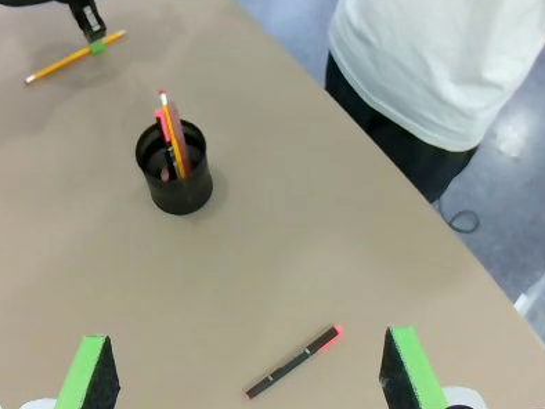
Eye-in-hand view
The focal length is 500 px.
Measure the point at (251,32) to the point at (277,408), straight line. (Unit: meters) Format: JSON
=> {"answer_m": 0.548}
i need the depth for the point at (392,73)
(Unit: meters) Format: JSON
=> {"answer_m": 0.755}
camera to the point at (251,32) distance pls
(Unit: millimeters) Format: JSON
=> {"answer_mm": 759}
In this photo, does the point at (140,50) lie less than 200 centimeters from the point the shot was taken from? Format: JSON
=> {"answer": true}
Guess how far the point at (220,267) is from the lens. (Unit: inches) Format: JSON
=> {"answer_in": 23.9}
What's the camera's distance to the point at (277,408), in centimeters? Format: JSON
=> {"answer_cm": 54.0}
